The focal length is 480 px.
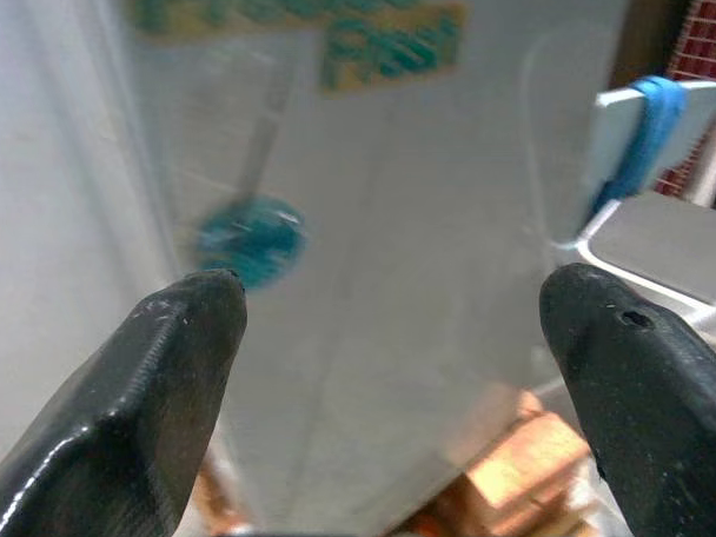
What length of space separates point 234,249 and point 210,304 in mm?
209

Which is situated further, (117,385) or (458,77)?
(458,77)

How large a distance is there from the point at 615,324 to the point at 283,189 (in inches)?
9.24

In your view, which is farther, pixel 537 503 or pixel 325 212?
pixel 537 503

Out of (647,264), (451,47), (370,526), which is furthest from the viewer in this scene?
(647,264)

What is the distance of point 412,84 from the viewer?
307mm

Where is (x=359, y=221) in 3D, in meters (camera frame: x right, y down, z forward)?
(0.001, -0.033, 0.338)

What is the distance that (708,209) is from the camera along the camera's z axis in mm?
1000

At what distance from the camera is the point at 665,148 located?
3.131 feet

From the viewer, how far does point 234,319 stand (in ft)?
0.326

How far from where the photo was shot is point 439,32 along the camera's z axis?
301 mm

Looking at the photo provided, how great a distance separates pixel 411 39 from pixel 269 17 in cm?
9.5

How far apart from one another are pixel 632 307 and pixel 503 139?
354 millimetres

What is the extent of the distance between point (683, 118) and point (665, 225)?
0.212 m

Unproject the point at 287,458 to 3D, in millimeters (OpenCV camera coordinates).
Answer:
(-63, 170, 431)

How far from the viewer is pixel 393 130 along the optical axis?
1.038ft

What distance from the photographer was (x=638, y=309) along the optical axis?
3.03 inches

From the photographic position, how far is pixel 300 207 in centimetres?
30.1

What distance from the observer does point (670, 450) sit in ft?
0.209

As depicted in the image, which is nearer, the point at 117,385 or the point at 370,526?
the point at 117,385

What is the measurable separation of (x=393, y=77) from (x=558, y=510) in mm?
804

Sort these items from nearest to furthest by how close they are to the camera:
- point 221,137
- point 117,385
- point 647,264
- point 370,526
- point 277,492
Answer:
point 117,385 → point 221,137 → point 277,492 → point 370,526 → point 647,264

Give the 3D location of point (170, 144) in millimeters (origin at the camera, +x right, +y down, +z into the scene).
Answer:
(-95, -63, 242)
